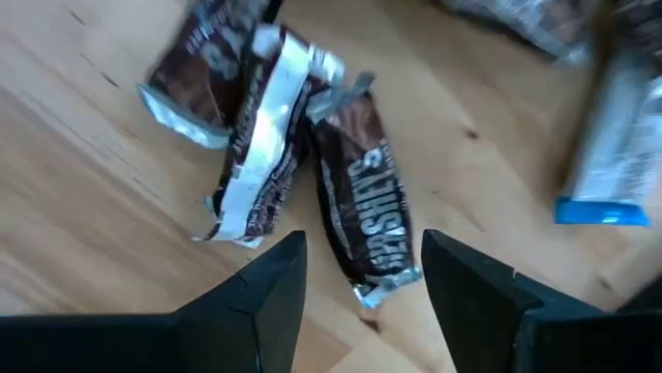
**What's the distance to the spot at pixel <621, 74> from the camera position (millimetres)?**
115 millimetres

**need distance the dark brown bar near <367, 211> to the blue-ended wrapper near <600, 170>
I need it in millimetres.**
91 millimetres

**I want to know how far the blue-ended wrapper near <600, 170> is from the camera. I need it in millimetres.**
126 millimetres

